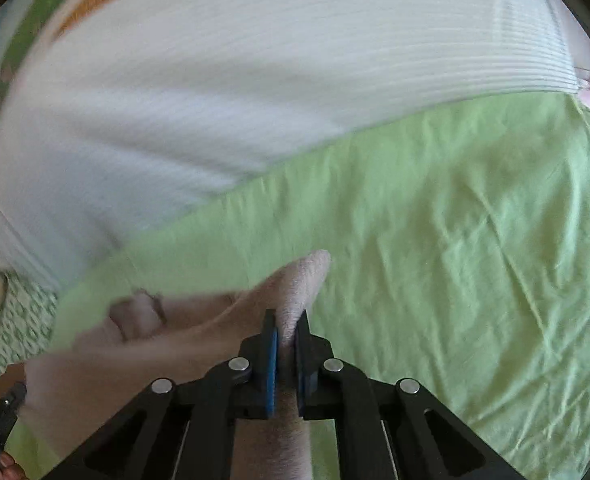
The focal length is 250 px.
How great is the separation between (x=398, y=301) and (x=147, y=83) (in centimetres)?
31.3

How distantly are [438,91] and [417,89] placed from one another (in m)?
0.032

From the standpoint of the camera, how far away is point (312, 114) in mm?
249

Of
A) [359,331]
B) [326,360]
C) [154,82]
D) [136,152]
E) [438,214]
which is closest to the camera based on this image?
[326,360]

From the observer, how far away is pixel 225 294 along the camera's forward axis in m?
0.225

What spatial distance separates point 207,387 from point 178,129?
260mm

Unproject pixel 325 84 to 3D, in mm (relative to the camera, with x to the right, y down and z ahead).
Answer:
(34, -170, 231)

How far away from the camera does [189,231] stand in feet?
0.928

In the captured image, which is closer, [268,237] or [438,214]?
[438,214]

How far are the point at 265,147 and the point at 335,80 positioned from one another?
111 mm

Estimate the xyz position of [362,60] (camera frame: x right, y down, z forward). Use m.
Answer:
(0.077, -0.202, 0.217)

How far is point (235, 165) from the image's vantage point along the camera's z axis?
0.905 ft

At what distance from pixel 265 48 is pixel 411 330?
283 millimetres

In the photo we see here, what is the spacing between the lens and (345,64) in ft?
0.721

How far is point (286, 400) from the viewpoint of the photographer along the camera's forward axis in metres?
0.087

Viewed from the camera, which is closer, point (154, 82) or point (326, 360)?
point (326, 360)

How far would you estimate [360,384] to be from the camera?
6.6 centimetres

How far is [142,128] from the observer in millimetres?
220

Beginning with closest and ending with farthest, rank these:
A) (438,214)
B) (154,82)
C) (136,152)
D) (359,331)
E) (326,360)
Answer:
(326,360) < (359,331) < (438,214) < (154,82) < (136,152)

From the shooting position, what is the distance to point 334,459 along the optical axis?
0.107m

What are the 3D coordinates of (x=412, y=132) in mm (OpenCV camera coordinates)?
(125, -114, 223)

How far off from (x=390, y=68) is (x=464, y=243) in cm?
21.5

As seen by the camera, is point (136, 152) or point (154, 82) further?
point (136, 152)
